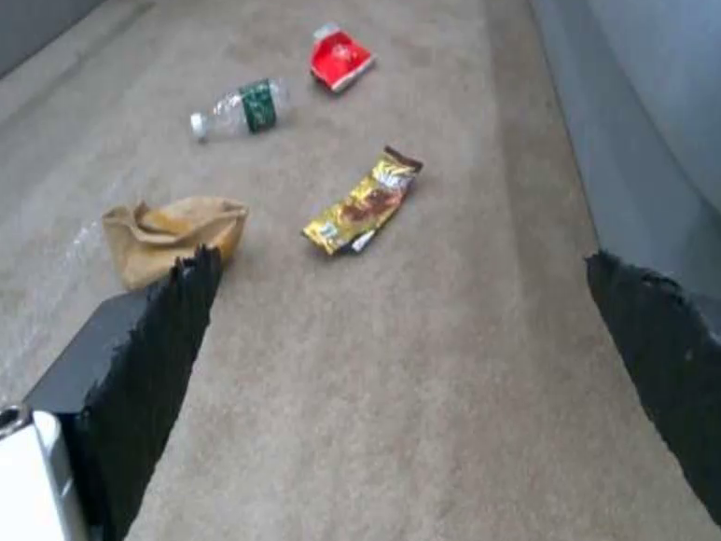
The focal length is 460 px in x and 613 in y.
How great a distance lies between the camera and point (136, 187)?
2.517 ft

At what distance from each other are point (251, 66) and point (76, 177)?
0.410 metres

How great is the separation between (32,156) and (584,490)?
0.974m

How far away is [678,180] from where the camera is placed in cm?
39.3

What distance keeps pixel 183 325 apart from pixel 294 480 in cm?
37.5

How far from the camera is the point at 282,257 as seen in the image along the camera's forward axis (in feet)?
2.092

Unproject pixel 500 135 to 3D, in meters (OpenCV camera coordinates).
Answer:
(0.247, -0.178, 0.795)

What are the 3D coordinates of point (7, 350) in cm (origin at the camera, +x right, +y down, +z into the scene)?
(-43.2, 7.3, 56.6)

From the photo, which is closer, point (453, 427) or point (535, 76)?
point (453, 427)

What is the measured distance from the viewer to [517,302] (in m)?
0.560

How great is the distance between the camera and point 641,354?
10.4cm

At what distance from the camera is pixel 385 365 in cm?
51.7

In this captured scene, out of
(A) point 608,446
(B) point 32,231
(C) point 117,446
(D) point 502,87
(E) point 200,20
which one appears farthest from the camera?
(E) point 200,20

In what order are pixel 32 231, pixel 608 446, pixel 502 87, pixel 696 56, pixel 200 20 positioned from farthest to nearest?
pixel 200 20, pixel 502 87, pixel 32 231, pixel 608 446, pixel 696 56

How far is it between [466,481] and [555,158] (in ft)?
1.580

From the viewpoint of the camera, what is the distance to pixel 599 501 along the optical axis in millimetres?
410

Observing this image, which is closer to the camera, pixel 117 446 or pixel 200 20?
pixel 117 446

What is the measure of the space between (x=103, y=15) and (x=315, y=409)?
1.267 meters

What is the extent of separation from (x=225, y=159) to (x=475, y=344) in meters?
0.509

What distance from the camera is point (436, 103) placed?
88.1 centimetres

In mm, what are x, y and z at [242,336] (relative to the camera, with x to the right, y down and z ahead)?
(-143, 60, 555)

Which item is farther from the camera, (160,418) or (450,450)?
(450,450)

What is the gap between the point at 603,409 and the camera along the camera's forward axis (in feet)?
1.523
